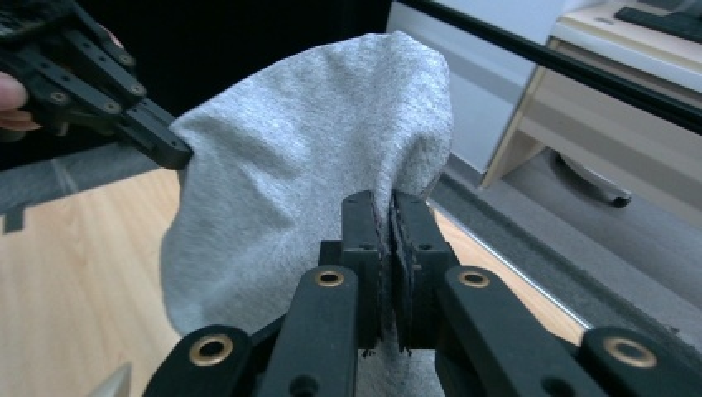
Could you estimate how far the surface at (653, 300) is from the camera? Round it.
About 1.3 meters.
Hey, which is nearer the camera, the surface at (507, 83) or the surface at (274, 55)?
The surface at (507, 83).
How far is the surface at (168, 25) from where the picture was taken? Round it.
About 1.2 meters.
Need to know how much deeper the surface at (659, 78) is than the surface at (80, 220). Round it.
About 0.5 meters.
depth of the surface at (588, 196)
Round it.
About 1.7 meters.
